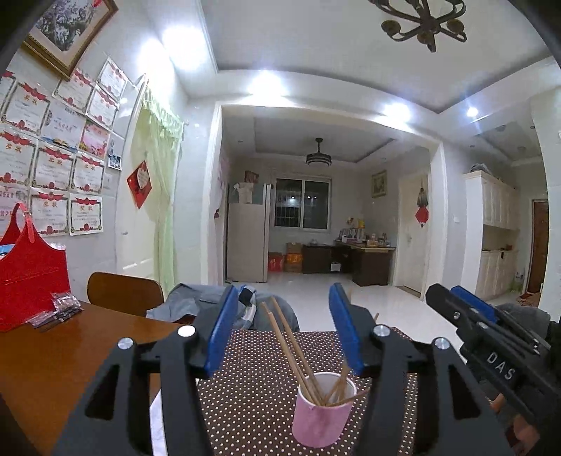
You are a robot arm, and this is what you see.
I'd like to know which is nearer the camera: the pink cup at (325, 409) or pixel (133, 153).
pink cup at (325, 409)
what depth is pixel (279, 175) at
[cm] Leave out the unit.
462
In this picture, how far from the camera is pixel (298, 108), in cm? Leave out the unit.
213
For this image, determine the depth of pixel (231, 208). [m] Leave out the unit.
3.51
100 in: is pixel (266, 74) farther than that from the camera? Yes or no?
No.
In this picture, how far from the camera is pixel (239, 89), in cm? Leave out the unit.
193
